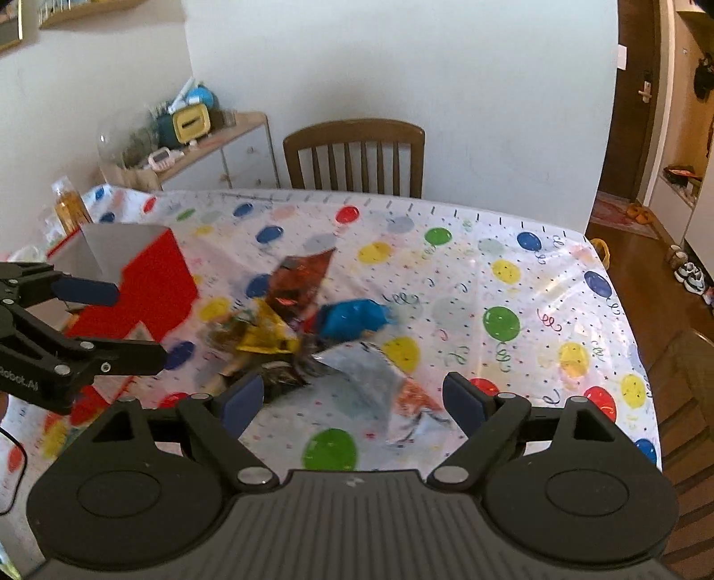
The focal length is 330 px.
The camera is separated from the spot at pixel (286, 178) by fifty-one inches.
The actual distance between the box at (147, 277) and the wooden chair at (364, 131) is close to thirty-three inches.
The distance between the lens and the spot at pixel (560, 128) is thirty-three inches.
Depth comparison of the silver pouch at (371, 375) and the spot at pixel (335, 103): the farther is the spot at pixel (335, 103).
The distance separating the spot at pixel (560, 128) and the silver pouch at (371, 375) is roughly forty-two inches.
